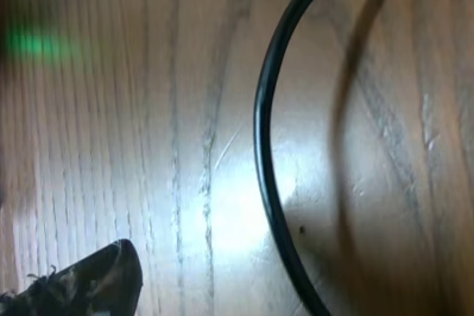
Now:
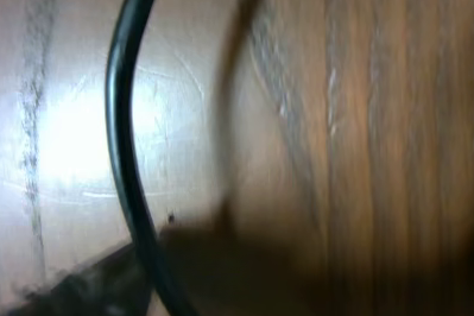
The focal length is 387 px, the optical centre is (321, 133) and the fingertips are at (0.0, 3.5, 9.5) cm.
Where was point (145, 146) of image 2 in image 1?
[282, 173]
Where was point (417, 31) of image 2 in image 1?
out of view
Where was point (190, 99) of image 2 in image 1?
[313, 132]
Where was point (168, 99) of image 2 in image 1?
[297, 134]
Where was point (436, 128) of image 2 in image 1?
out of view
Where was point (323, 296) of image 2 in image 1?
[435, 301]
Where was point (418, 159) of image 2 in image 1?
out of view
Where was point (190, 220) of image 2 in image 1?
[316, 231]
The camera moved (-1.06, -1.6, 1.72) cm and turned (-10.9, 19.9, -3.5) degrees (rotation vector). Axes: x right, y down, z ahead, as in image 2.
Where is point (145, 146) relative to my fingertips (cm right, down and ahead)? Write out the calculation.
Same point in image 1: (282, 173)
Lens distortion: small
Without the rotation = (282, 173) rotated by (10.9, -19.9, 3.5) degrees = (135, 92)
Disparity in y = 92 - 146 = -54 px
Pixels from centre = 92 - 133 = -41 px
Depth = (focal length * move down - pixels from centre * move ahead) / disparity = (387 * (-1.6) - (-41) * 1.72) / (-54) = (-619.2 - (-70.52)) / (-54) = -548.68 / (-54) = 10.2 cm
Right of the camera = (x - centre x) * depth / focal length = (145 - 321) * 10.2 / 387 = -4.6 cm
Down from the camera = (y - centre y) * depth / focal length = (146 - 133) * 10.2 / 387 = 0.3 cm
From the fingertips = (right, down, depth) - fingertips = (-4.6, 0.3, 10.2) - (0.0, 3.5, 9.5) = (-4.6, -3.2, 0.7) cm
Between the fingers? no
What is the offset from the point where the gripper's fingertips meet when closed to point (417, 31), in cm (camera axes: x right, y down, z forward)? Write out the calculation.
Same point in image 1: out of view, so can't triangulate
Estimated depth ≈ 9.0 cm
Right of the camera = (x - centre x) * depth / focal length = (417 - 321) * 9.0 / 387 = 2.2 cm
Down from the camera = (y - centre y) * depth / focal length = (31 - 133) * 9.0 / 387 = -2.4 cm
From the fingertips = (right, down, depth) - fingertips = (2.2, -2.4, 9.0) - (0.0, 3.5, 9.5) = (2.2, -5.9, -0.5) cm
Between the fingers? no
